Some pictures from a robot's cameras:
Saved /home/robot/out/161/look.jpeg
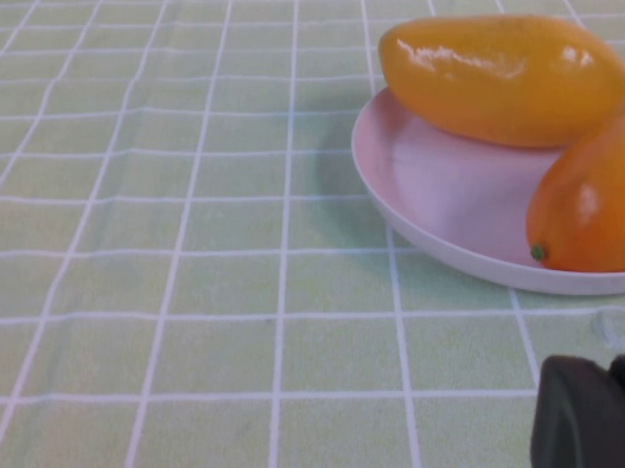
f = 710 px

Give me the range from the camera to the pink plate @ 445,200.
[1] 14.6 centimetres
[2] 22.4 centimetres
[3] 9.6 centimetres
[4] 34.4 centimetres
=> 4
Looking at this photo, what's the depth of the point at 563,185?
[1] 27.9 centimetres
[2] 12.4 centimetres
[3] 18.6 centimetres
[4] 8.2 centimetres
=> 1
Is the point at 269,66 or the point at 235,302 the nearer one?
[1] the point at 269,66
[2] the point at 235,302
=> 2
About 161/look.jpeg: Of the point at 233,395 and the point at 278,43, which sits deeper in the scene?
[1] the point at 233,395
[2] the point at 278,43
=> 2
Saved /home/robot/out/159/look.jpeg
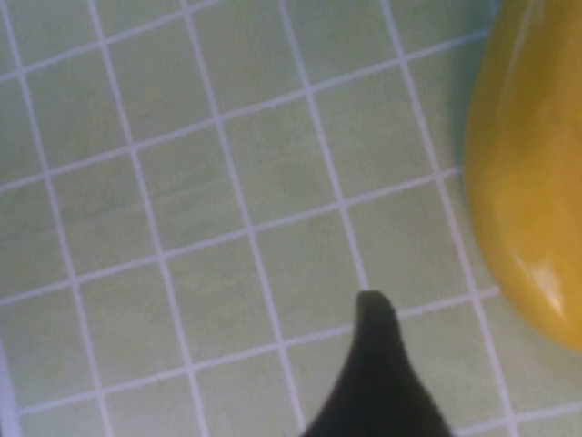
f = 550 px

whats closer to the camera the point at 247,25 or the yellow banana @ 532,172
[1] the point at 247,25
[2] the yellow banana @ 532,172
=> 2
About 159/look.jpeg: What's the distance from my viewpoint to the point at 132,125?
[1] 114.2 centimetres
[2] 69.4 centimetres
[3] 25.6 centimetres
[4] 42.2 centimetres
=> 3
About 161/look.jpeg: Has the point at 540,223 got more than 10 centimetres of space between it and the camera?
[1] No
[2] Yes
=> 2
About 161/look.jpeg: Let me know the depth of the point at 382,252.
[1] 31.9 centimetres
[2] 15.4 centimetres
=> 1
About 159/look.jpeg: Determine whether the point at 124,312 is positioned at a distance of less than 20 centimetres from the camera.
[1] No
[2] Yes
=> 1
